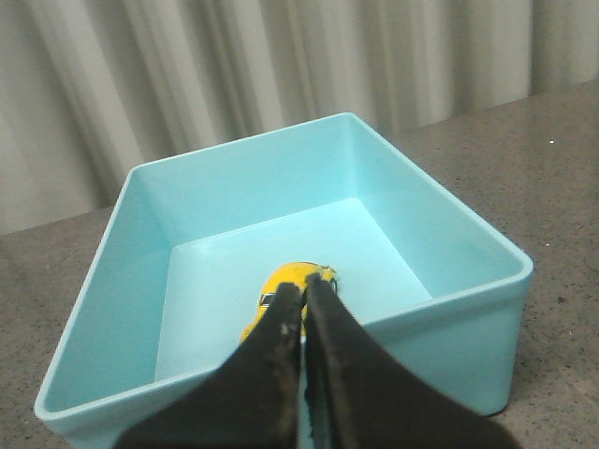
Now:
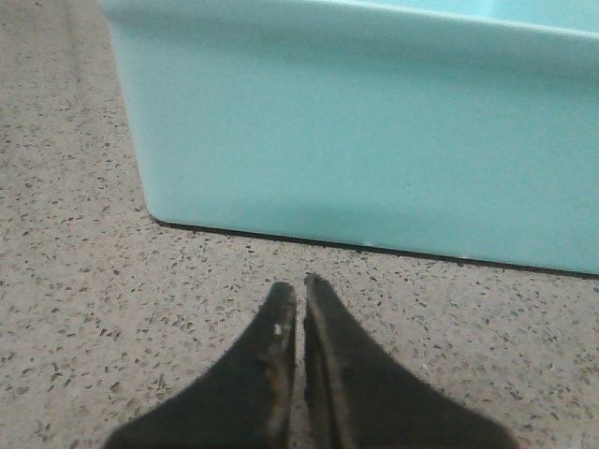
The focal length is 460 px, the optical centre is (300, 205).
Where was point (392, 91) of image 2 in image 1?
hidden
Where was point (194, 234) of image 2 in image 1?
out of view
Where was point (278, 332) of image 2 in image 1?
on the gripper
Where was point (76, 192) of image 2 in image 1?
out of view
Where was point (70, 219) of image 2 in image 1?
out of view
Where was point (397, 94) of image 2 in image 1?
hidden
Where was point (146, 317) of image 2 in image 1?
out of view
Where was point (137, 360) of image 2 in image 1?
out of view
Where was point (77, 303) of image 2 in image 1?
out of view
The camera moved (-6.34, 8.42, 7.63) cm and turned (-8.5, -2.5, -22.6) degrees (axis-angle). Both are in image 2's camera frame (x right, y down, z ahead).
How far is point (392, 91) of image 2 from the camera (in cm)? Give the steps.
In image 1: hidden, so can't triangulate
Estimated depth ≈ 15.4 cm
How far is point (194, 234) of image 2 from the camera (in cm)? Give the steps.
In image 1: out of view, so can't triangulate
Estimated depth ≈ 20.2 cm
